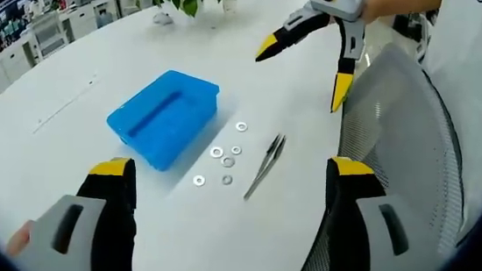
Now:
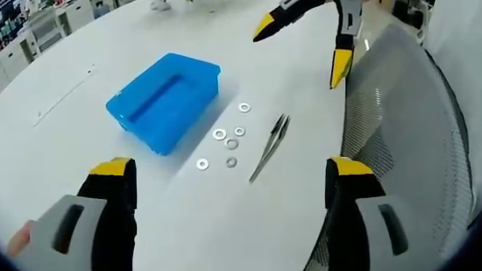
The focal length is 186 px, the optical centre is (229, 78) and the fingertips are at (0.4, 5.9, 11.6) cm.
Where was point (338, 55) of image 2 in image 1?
[340, 79]
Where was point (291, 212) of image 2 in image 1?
[283, 228]
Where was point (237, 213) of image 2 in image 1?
[231, 227]
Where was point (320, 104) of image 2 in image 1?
[318, 126]
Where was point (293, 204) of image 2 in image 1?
[285, 220]
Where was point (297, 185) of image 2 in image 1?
[290, 203]
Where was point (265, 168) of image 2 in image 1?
[260, 186]
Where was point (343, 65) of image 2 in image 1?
[344, 89]
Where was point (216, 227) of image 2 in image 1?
[211, 240]
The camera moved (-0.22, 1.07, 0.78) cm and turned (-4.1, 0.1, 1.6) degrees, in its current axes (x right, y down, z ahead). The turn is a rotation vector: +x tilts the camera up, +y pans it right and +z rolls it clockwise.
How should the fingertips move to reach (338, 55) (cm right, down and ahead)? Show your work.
In image 1: (340, 79)
Lens distortion: too large to triangulate
Depth by eye: about 20.6 cm
Right of the camera: about 13.9 cm
Down from the camera: about -2.9 cm
Offset = (right, down, depth) - fingertips = (13.9, -2.9, 20.6) - (0.4, 5.9, 11.6) = (13.5, -8.8, 9.0) cm
If I closed now, would that point be between the fingertips? no
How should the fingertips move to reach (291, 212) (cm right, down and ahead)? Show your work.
In image 1: (283, 228)
Lens distortion: too large to triangulate
Depth by eye: about 16.7 cm
Right of the camera: about 7.2 cm
Down from the camera: about 15.7 cm
Offset = (right, down, depth) - fingertips = (7.2, 15.7, 16.7) - (0.4, 5.9, 11.6) = (6.8, 9.8, 5.1) cm
If I closed now, would that point be between the fingertips? no
